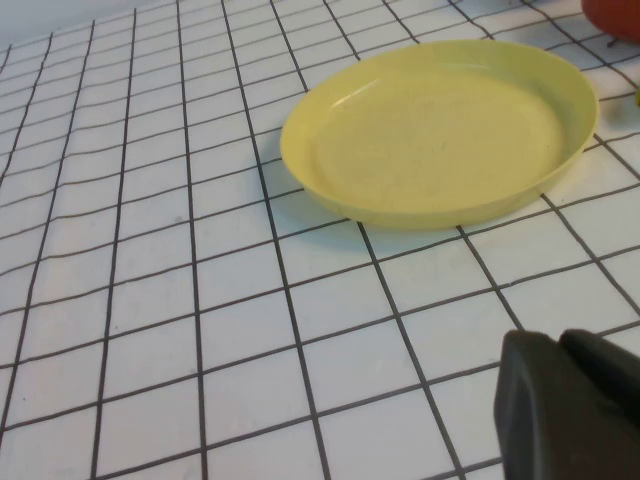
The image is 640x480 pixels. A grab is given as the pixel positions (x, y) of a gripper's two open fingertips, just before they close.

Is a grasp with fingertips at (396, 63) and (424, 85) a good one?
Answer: Yes

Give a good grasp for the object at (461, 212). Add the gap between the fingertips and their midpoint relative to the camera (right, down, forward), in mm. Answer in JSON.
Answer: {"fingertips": [[490, 182], [560, 228]], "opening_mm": 51, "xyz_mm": [108, -23, 316]}

